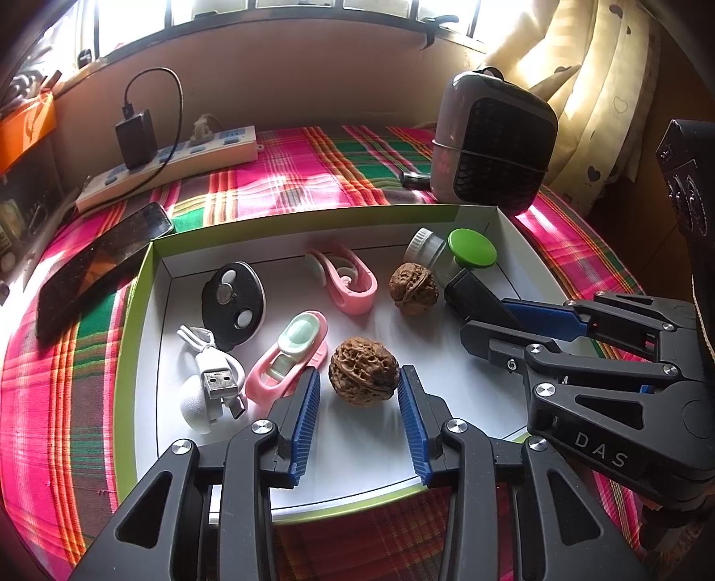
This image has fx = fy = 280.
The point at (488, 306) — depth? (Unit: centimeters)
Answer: 14 cm
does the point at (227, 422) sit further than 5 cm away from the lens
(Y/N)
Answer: Y
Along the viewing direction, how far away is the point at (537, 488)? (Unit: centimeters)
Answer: 5 cm
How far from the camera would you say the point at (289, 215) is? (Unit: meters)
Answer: 0.15 m
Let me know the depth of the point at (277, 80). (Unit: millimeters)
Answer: 316 mm
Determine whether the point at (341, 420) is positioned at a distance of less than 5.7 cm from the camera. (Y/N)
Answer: N
